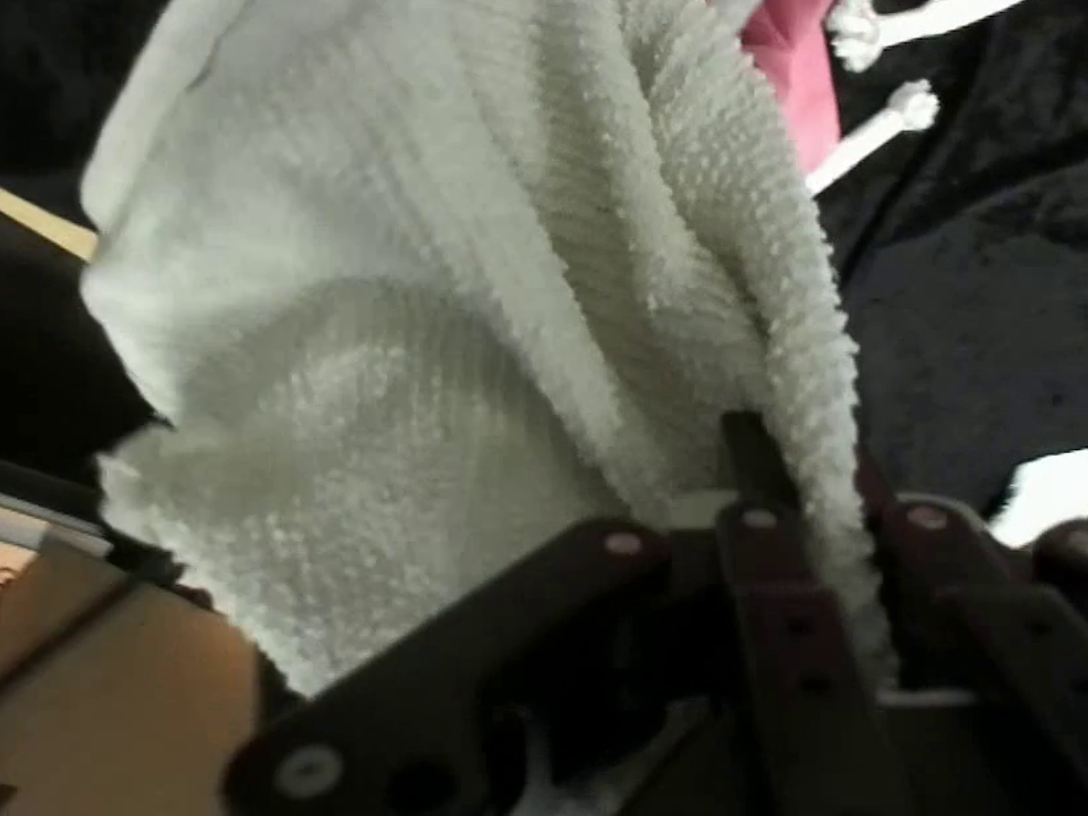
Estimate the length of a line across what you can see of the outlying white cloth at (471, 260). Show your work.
Real span ~ 12.4 cm
Opposite edges: (88, 299), (817, 225)
Span in pixels = sqrt((817 - 88)**2 + (299 - 225)**2) = 733 px
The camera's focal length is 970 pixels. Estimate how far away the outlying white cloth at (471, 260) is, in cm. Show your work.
Distance = focal length * real span / span in pixels = 970 * 12.4 / 733 = 16.4 cm
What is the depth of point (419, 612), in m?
0.151
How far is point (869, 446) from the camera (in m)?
0.503
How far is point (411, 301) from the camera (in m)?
0.167
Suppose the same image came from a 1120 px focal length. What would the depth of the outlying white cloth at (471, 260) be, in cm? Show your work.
Distance = focal length * real span / span in pixels = 1120 * 12.4 / 733 = 18.9 cm
